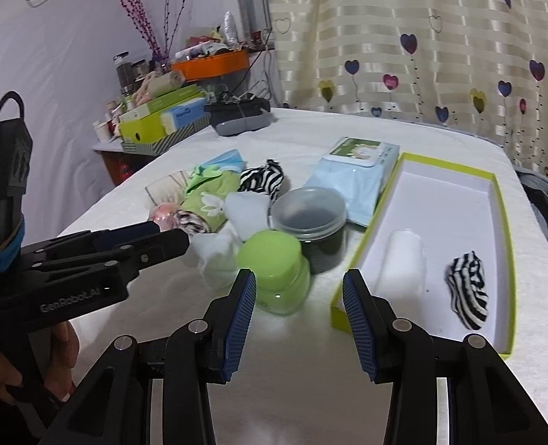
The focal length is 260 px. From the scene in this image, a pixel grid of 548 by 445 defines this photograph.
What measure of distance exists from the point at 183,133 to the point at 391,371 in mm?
746

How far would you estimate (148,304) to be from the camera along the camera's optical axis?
0.247 meters

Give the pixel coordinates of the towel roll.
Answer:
(401, 262)

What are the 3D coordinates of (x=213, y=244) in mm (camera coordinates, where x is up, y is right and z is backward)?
(-20, -56, -234)

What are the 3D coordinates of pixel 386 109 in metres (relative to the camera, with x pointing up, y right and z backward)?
(0.346, 0.340, -0.686)

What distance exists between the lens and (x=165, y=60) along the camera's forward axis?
2.995 feet

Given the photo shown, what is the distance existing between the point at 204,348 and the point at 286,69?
781 millimetres

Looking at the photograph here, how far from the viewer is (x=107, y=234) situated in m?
0.174

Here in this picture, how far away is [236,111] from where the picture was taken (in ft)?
1.891

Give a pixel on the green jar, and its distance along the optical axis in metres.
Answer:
[275,270], 0.188 metres

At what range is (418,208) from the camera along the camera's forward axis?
291 mm

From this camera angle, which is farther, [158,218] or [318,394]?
[158,218]

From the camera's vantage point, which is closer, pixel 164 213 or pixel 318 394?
pixel 318 394

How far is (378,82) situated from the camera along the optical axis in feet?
2.102

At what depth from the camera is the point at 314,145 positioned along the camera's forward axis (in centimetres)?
48.1

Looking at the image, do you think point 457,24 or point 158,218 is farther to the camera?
point 457,24

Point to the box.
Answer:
(504, 248)

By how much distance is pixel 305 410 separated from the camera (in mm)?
151

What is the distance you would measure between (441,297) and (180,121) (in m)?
0.718

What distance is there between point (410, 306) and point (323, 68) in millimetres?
728
